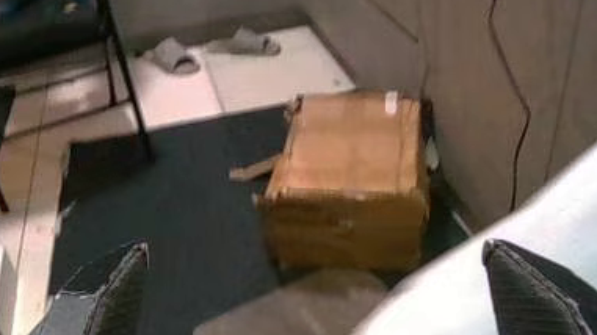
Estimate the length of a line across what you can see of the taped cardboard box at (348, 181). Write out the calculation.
Real span ≈ 26.6 cm
Edges: (271, 181), (426, 181)
Apparent span = 426 − 271 = 155 px
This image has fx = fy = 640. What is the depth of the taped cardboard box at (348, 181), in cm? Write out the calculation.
Distance from the camera = focal length × real span / apparent span = 640 × 26.6 / 155 = 109.8 cm
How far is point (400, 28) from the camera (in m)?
1.29
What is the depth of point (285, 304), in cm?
111.7
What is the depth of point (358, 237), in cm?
110.5
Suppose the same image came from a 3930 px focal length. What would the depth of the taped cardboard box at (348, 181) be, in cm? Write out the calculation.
Distance from the camera = focal length × real span / apparent span = 3930 × 26.6 / 155 = 674.4 cm
